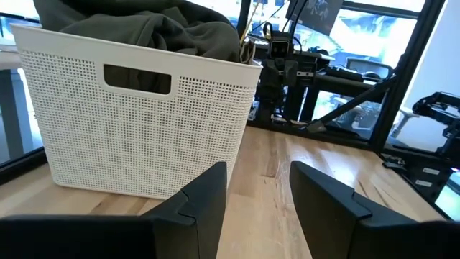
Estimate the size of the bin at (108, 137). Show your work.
Real size ≈ 26.4 cm
Edge pixels: (32, 104), (242, 139)
Size in the image = √((242 - 32)² + (139 - 104)²) = 213 px
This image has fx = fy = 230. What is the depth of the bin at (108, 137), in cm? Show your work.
Distance from the camera = focal length × real size / size in the image = 230 × 26.4 / 213 = 28.5 cm
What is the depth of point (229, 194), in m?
0.408
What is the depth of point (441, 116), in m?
0.777
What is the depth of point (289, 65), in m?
0.557
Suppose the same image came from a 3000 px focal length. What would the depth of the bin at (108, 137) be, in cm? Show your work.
Distance from the camera = focal length × real size / size in the image = 3000 × 26.4 / 213 = 371.8 cm
